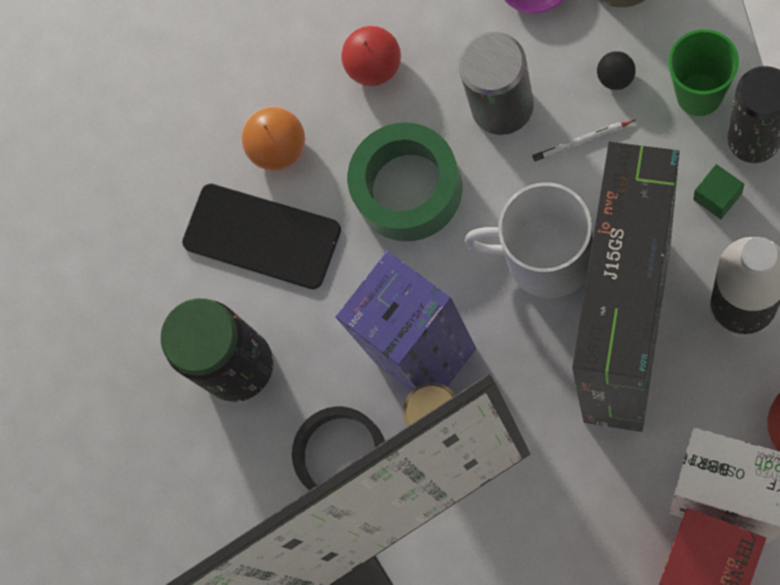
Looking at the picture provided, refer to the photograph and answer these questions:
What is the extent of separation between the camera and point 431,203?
1485 mm

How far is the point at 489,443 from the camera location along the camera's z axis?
45.61 inches

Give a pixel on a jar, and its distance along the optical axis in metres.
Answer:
(216, 349), 1.376 metres

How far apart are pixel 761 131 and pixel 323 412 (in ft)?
1.658

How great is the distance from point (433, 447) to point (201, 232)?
588mm

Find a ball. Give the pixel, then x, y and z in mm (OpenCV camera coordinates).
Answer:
(616, 70), at (230, -225, 1498)

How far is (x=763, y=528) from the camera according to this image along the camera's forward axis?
1293mm

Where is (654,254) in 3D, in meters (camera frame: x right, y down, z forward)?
(0.213, -0.030, 1.191)

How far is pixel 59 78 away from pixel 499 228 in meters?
0.553

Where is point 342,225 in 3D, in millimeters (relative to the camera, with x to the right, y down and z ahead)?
(-49, -70, 1545)

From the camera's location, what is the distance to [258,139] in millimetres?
1519

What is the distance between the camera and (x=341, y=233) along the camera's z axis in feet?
5.064

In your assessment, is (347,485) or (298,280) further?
(298,280)

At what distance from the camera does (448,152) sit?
4.906 feet

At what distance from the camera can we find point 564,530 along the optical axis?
4.709 feet

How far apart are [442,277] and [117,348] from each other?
350 millimetres

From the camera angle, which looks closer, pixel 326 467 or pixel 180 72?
pixel 326 467

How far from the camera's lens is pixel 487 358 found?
58.57 inches

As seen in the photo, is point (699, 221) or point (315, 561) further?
point (699, 221)
